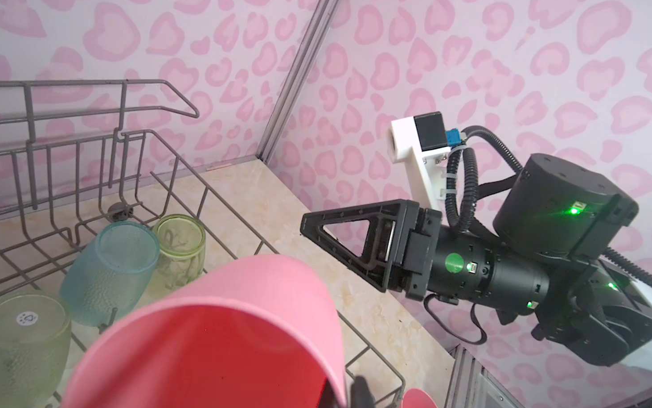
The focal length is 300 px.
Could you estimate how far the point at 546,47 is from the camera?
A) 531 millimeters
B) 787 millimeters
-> A
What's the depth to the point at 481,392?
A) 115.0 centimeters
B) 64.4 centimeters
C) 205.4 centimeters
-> B
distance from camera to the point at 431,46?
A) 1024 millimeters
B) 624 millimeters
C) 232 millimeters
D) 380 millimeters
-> B
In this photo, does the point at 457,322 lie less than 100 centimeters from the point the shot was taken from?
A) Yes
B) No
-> A
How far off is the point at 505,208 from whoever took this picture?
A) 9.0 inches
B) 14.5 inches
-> A
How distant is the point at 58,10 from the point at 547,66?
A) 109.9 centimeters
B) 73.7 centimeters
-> B
